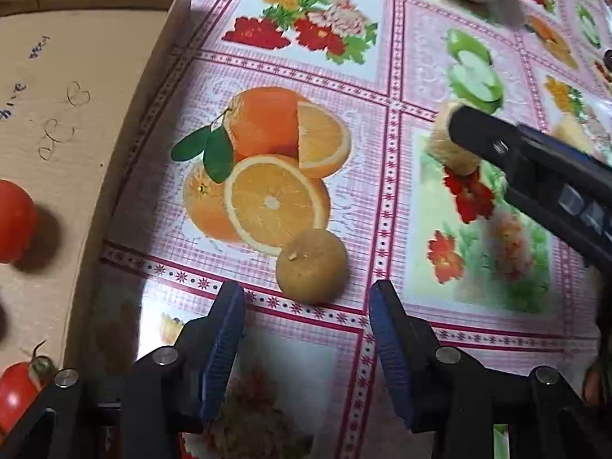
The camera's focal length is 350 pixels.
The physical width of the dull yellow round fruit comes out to 2.8 centimeters.
